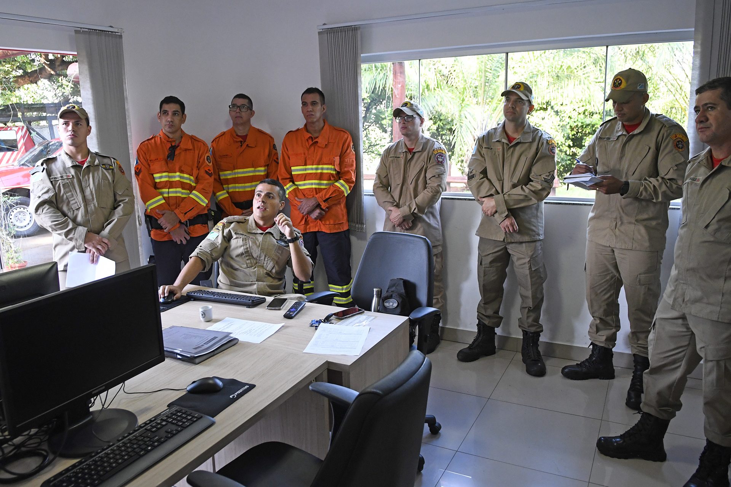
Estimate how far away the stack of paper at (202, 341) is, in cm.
205.3
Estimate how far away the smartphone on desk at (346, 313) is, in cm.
238.9
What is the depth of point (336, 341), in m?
2.092
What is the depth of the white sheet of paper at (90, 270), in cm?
273.2
